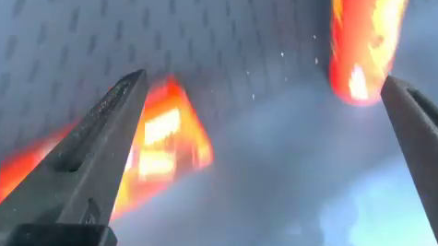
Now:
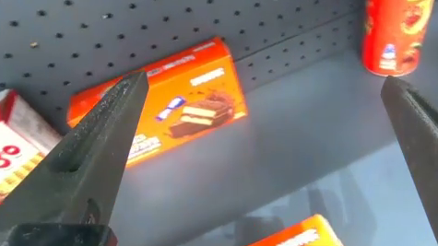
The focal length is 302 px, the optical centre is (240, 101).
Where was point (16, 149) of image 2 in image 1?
out of view
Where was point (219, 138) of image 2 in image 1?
[181, 185]
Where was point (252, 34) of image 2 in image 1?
[209, 66]
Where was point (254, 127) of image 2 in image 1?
[219, 168]
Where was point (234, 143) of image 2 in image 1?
[199, 189]
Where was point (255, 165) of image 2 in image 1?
[224, 215]
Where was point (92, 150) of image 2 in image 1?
on the gripper
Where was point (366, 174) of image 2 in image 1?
[345, 218]
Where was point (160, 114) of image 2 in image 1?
hidden
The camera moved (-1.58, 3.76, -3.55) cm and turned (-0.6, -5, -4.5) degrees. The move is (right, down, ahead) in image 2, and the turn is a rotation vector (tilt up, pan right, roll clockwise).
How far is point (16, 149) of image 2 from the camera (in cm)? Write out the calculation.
In image 1: out of view, so can't triangulate
Estimated depth ≈ 27.7 cm
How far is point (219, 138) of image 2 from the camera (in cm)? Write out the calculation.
In image 1: (181, 185)
Lens distortion: small
With the camera's turn undone = (181, 185) rotated by (0.6, 5, 4.5) degrees = (202, 177)
Shift in y = 177 − 138 = 39 px
Pixels from centre = 177 − 101 = 76 px
Depth = (focal length × move down − pixels from centre × move ahead) / shift = (302 × 3.76 − 76 × (-3.55)) / 39 = (1135.52 − (-269.8)) / 39 = 1405.32 / 39 = 36.0 cm
